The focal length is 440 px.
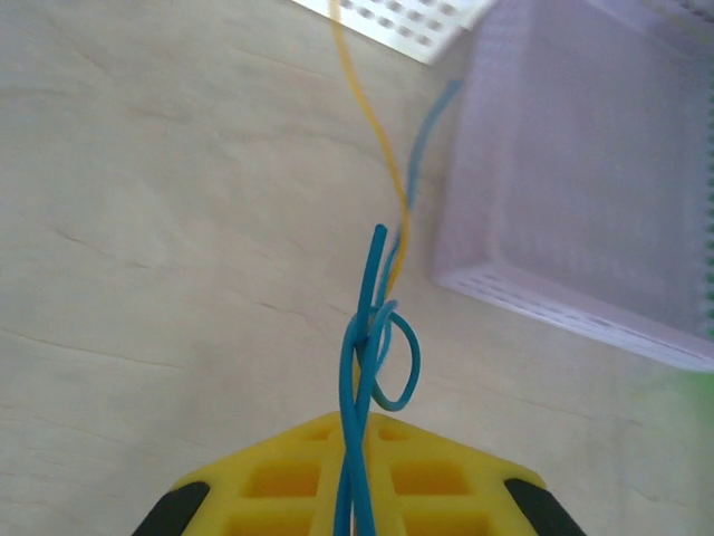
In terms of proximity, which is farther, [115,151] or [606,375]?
[606,375]

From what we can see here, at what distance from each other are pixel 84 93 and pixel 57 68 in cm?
1.9

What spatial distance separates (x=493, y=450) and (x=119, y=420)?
22.1cm

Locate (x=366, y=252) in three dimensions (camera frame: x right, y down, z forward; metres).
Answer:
(0.010, -0.011, 0.279)

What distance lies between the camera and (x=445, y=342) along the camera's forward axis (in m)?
0.284

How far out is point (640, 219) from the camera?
1.188ft

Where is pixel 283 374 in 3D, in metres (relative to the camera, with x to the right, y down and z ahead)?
(-0.038, 0.059, 0.248)

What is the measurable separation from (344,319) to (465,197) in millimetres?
104

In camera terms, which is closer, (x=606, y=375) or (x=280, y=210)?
(x=280, y=210)

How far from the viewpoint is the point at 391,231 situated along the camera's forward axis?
0.288 m

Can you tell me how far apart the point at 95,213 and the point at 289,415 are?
15.2cm

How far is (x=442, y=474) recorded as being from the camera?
2.77 inches

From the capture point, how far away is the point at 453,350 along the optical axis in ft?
0.936

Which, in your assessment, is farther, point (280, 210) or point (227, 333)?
point (280, 210)

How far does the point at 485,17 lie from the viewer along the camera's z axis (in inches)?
12.74

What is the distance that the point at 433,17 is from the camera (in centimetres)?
27.7

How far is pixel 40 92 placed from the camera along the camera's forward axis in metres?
0.236

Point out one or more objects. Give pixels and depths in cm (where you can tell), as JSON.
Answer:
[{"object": "blue cable", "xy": [359, 369]}, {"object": "purple basket", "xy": [580, 168], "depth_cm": 35.2}, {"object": "yellow cable", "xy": [383, 142]}]
